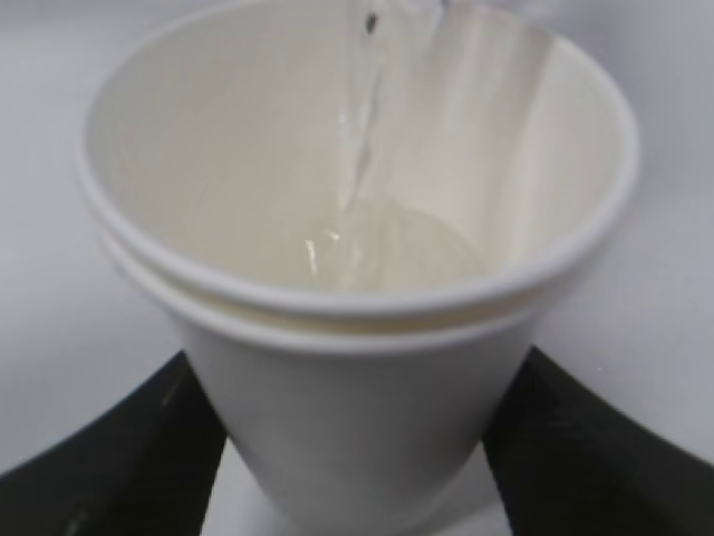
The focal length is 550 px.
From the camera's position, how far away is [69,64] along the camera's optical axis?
295 mm

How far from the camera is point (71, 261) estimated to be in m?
0.20

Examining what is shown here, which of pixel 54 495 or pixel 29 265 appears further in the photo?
pixel 29 265

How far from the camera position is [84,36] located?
1.040ft

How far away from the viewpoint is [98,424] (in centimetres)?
8.0

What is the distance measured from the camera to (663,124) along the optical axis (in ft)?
0.82

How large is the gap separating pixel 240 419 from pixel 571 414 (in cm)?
5.4

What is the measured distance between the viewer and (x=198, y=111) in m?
0.10

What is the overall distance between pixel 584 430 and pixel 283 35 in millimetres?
83

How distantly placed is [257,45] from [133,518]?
77 millimetres

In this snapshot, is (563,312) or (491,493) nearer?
(491,493)

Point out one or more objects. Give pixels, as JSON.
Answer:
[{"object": "cup", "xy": [357, 424]}]

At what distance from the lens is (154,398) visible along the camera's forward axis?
0.09m

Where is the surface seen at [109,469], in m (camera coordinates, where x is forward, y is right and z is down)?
(0.069, -0.031, 0.028)

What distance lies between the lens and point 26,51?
0.999 feet

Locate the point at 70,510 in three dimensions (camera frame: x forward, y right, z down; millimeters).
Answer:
(59, -31, 28)

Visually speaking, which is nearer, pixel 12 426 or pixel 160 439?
pixel 160 439

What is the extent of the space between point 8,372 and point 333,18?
14.1cm
